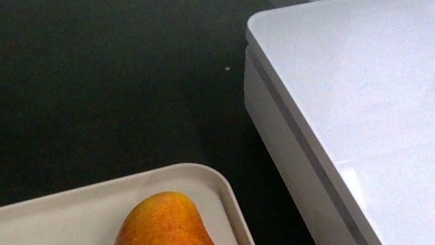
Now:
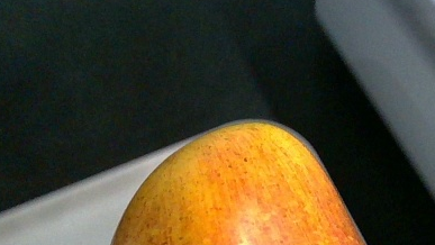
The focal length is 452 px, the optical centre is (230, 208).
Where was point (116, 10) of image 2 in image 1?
[113, 91]
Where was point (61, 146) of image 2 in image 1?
[62, 170]
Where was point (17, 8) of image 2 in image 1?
[45, 83]
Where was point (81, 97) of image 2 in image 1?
[81, 141]
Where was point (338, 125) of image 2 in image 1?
[251, 171]
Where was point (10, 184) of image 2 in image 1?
[23, 190]
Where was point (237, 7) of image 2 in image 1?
[196, 97]
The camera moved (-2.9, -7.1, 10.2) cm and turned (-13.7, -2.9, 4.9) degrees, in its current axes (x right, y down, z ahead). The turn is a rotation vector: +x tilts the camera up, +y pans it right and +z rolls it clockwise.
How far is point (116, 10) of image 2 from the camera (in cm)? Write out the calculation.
In image 1: (113, 91)
Lens distortion: small
With the camera's turn undone = (113, 91) rotated by (13.7, 2.9, -4.9) degrees = (112, -21)
Parallax in y = -21 - 10 = -31 px
Pixels from centre = -21 - 208 = -229 px
Depth = (focal length * move down - pixels from centre * move ahead) / parallax = (452 * (-7.1) - (-229) * 10.2) / (-31) = (-3209.2 - (-2335.8)) / (-31) = -873.4 / (-31) = 28.2 cm
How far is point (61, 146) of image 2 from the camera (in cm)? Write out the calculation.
In image 1: (62, 170)
Lens distortion: small
With the camera's turn undone = (62, 170) rotated by (13.7, 2.9, -4.9) degrees = (73, 73)
Parallax in y = 73 - 146 = -73 px
Pixels from centre = 73 - 208 = -135 px
Depth = (focal length * move down - pixels from centre * move ahead) / parallax = (452 * (-7.1) - (-135) * 10.2) / (-73) = (-3209.2 - (-1377)) / (-73) = -1832.2 / (-73) = 25.1 cm
